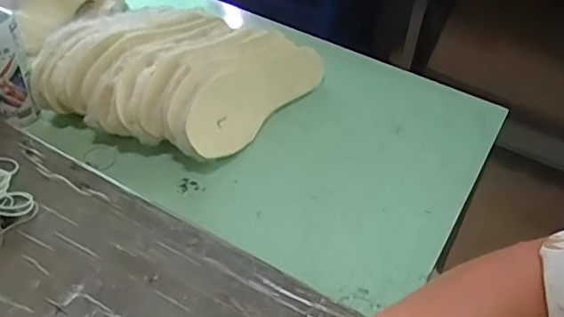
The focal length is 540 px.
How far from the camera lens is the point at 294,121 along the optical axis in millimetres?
770

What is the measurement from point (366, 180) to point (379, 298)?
178mm

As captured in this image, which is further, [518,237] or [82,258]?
[518,237]

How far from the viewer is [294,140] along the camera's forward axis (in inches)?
29.17

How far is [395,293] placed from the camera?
1.924ft

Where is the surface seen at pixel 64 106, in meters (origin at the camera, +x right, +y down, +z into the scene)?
(-0.287, -0.069, 0.710)

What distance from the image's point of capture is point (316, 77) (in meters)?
0.846

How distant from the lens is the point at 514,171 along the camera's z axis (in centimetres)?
165.8

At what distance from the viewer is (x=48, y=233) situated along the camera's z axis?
0.553 metres

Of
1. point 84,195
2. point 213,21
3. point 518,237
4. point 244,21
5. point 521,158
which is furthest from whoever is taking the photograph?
point 518,237

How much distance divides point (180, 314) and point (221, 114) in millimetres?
307

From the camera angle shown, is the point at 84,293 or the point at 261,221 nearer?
the point at 84,293

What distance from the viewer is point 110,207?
578 mm

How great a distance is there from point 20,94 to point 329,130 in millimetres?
416

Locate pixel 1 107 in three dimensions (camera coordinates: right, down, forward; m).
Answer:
(-0.367, -0.067, 0.703)

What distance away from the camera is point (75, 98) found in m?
0.708

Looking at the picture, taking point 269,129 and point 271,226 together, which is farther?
point 269,129

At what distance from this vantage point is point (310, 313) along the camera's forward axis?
1.637 ft

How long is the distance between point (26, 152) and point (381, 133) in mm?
468

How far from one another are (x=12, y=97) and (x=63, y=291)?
1.012 feet

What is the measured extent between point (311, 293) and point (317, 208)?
0.559ft

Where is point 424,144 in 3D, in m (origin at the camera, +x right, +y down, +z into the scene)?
(0.202, -0.020, 0.763)

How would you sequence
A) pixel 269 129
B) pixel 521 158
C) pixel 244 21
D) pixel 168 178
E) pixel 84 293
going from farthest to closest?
1. pixel 521 158
2. pixel 244 21
3. pixel 269 129
4. pixel 168 178
5. pixel 84 293
